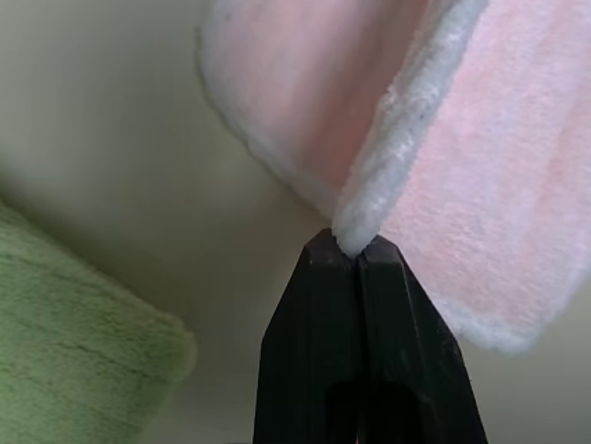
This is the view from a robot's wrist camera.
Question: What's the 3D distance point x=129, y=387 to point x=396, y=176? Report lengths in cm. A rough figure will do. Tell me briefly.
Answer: Around 11 centimeters.

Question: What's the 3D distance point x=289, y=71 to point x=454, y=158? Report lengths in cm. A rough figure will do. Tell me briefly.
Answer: Around 6 centimeters.

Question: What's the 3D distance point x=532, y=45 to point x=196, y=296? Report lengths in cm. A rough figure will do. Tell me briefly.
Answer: Around 13 centimeters.

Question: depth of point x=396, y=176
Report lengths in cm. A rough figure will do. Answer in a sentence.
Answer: Its depth is about 11 centimeters.

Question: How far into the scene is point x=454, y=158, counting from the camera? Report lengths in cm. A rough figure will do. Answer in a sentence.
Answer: The camera is 15 centimeters from point x=454, y=158.

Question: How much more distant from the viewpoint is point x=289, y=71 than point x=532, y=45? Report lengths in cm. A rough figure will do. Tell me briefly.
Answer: 2 centimeters more distance.

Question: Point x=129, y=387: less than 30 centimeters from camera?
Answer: yes

